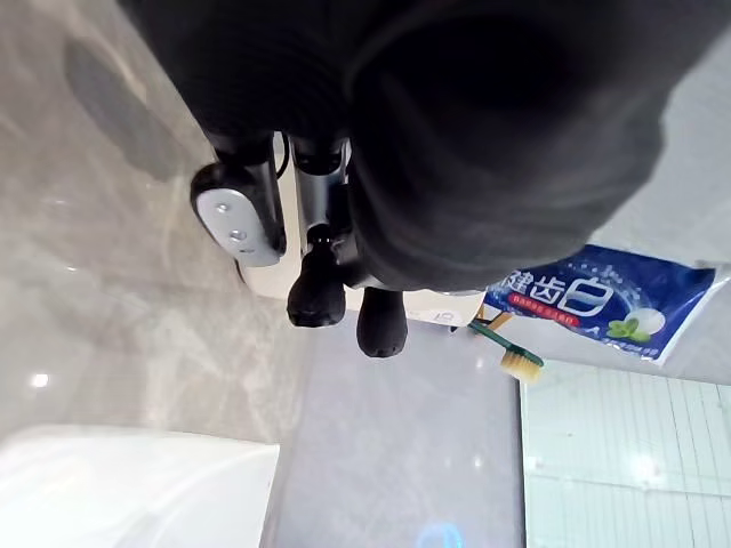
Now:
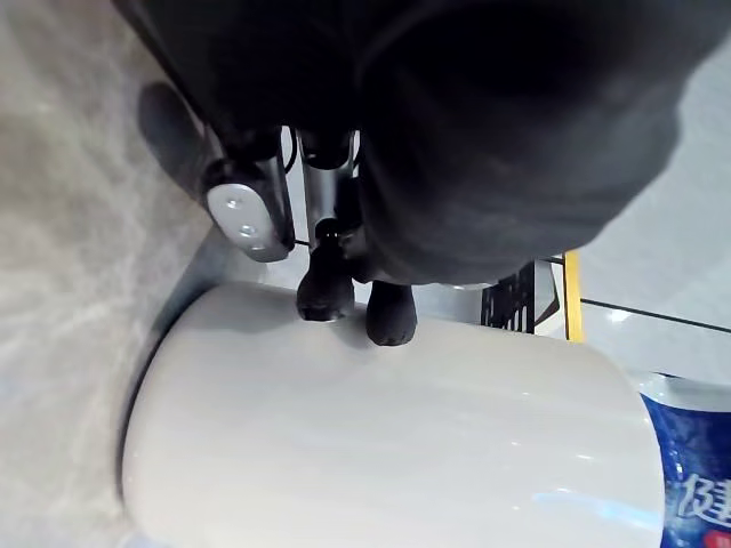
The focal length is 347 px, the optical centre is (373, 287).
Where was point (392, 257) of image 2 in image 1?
on the gripper
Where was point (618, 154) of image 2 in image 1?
on the gripper
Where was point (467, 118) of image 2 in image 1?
on the gripper
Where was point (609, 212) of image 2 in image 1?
on the gripper
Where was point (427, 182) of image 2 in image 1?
on the gripper
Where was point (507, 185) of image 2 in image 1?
on the gripper
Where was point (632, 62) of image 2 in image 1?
on the gripper
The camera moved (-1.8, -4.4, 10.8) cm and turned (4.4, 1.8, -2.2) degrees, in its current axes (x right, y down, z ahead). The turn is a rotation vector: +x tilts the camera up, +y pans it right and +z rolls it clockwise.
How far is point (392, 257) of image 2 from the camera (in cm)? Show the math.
In image 1: it moves with the camera, so can't triangulate
Estimated depth ≈ 8.2 cm
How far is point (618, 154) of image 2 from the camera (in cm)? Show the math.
In image 1: it moves with the camera, so can't triangulate
Estimated depth ≈ 5.2 cm
